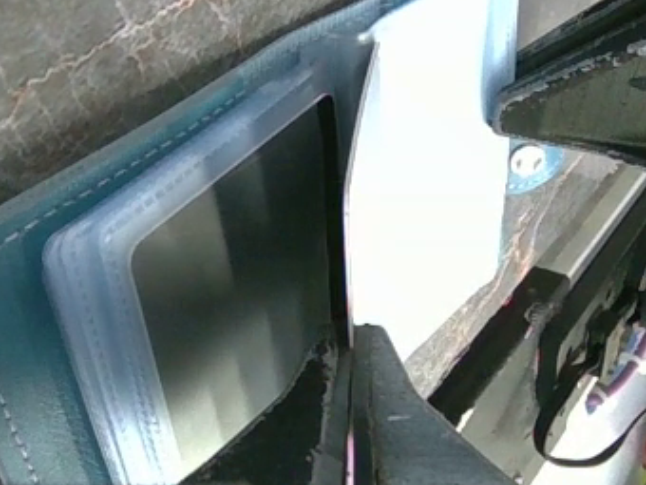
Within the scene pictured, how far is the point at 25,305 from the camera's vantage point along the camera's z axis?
0.115m

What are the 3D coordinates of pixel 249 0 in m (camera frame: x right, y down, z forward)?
(-0.012, -0.040, 0.138)

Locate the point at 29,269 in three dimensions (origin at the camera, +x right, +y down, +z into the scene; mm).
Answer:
(-40, 4, 113)

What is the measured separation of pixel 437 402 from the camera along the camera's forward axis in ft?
0.945

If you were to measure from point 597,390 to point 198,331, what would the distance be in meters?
0.327

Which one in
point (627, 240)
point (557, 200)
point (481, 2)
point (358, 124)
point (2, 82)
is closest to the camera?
point (2, 82)

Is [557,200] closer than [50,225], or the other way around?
[50,225]

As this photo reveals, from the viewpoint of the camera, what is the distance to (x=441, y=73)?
0.185 m

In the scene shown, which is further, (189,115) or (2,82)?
(189,115)

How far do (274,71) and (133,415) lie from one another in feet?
0.206

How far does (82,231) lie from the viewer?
0.365ft

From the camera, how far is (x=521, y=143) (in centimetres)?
22.4

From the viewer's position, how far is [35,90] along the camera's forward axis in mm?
112

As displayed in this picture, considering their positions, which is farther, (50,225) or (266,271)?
(266,271)

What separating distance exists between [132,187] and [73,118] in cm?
1.3

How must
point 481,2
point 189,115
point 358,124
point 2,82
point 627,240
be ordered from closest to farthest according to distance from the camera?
point 2,82, point 189,115, point 358,124, point 481,2, point 627,240

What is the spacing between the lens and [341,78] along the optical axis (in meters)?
0.154

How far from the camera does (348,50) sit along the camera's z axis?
155mm

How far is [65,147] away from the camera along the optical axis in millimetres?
119

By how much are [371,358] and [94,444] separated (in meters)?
0.046

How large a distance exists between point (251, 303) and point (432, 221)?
0.247ft

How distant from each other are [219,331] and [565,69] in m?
0.104

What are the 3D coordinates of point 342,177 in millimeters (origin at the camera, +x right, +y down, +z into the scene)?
(4, -12, 157)
